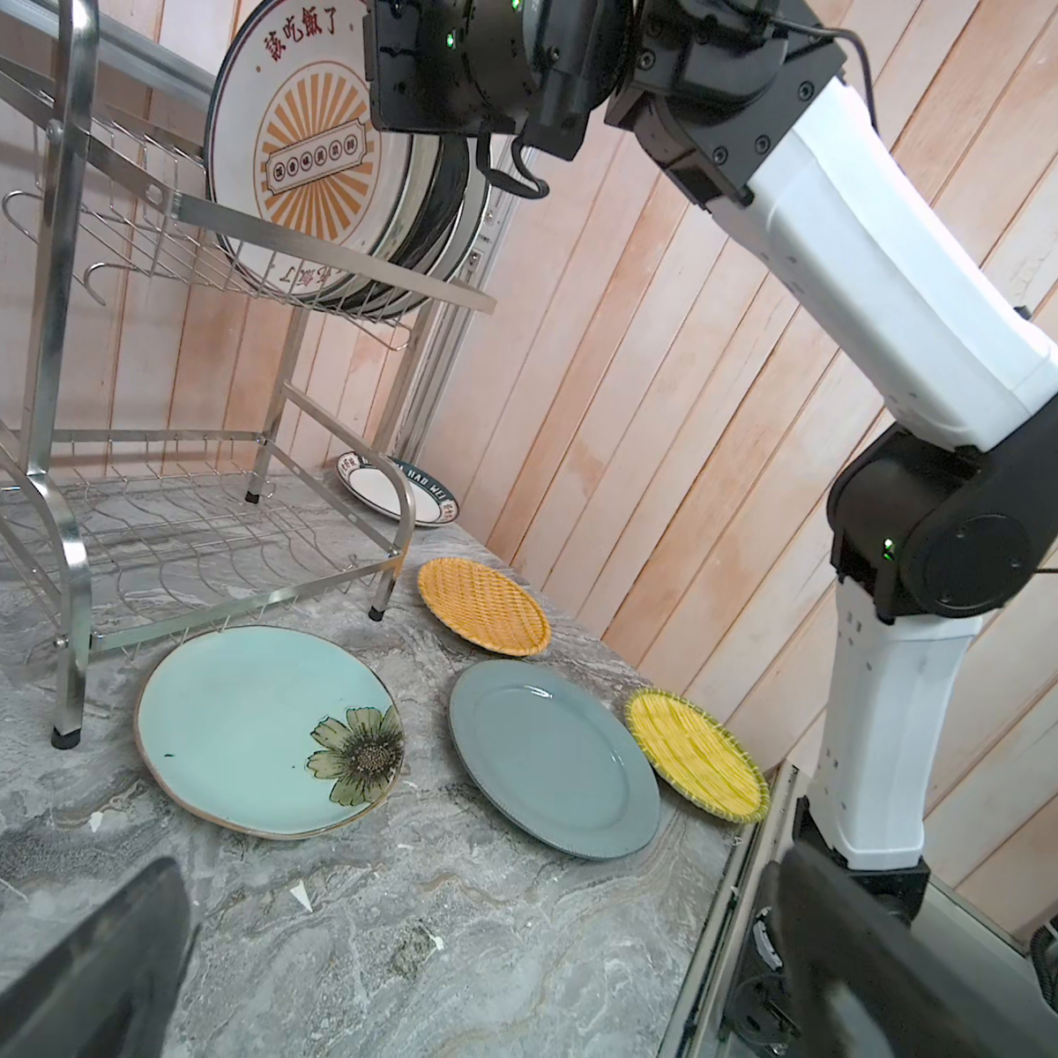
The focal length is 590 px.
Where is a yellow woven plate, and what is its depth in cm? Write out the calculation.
Position in the image: (476, 600)
Endpoints: (419, 574), (549, 639)
Span in the image = √((549 - 419)² + (639 - 574)²) = 145 px
Physical span ≈ 17.6 cm
Distance = focal length · physical span / span in the image = 590 · 17.6 / 145 = 71.6 cm
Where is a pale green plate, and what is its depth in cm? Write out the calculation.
Position in the image: (242, 696)
Endpoints: (143, 689), (397, 773)
Span in the image = √((397 - 143)² + (773 - 689)²) = 268 px
Physical span ≈ 19.3 cm
Distance = focal length · physical span / span in the image = 590 · 19.3 / 268 = 42.5 cm
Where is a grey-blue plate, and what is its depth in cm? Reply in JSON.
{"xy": [553, 758], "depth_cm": 57.3}
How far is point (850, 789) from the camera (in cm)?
40.7
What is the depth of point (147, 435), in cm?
59.4
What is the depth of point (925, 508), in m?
0.326
